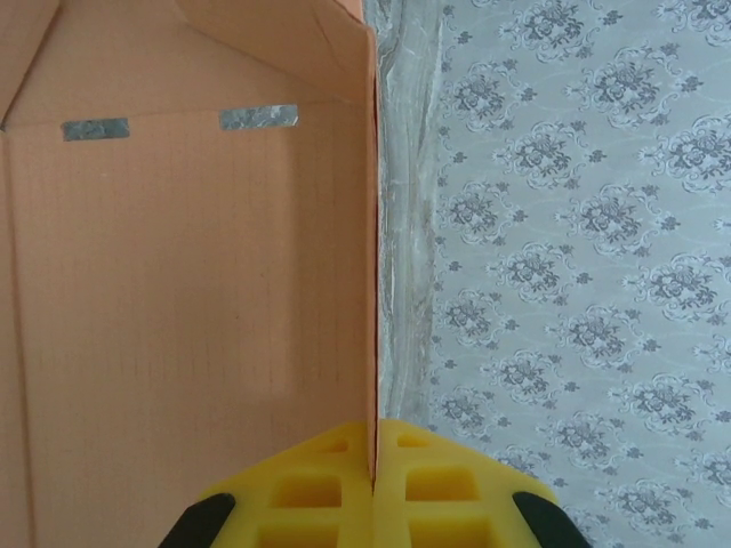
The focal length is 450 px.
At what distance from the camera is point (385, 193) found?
13.63 inches

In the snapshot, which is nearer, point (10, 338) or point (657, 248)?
point (10, 338)

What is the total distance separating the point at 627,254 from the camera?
416mm

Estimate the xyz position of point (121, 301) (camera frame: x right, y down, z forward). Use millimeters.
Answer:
(-78, 9, 141)

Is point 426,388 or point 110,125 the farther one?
point 426,388

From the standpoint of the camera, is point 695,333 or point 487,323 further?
point 487,323

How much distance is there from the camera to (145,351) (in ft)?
0.47

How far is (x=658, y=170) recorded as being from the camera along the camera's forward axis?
392 millimetres

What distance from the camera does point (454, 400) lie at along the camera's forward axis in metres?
0.53

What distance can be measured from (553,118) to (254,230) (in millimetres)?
380

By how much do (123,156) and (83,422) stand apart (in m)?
0.09

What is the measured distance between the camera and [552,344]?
46.3 centimetres

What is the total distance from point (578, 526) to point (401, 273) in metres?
0.36

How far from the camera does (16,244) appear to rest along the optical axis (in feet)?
0.44

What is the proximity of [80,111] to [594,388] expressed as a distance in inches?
18.95

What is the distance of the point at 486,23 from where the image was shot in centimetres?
42.7

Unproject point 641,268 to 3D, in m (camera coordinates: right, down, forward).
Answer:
(0.256, -0.005, 0.413)
